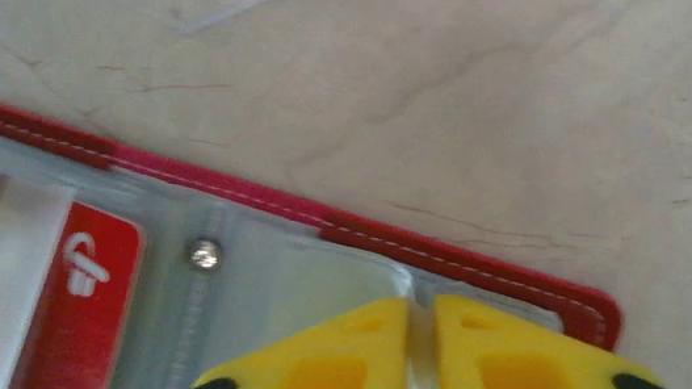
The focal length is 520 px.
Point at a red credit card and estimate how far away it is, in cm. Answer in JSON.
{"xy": [68, 359], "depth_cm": 10.1}
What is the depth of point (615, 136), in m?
0.093
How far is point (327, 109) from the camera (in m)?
0.098
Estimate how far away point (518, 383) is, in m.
0.072
